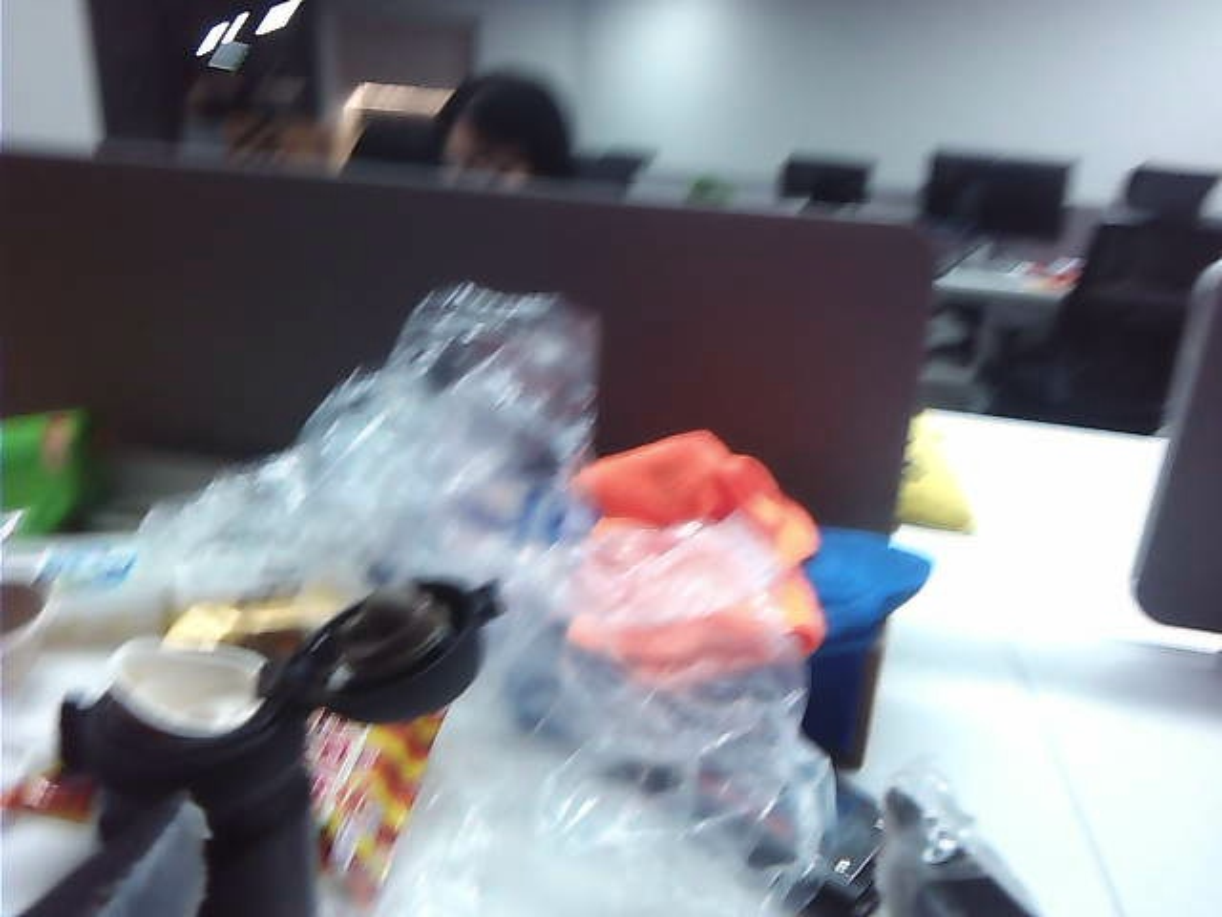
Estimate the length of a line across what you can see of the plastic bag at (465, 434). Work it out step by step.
Physical span ≈ 30.3 cm
Opposite edges: (258, 595), (597, 333)
Apparent span = √((597 - 258)² + (595 - 333)²) = 428 px
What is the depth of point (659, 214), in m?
0.71
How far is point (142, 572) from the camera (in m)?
0.67
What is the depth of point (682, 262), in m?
0.72
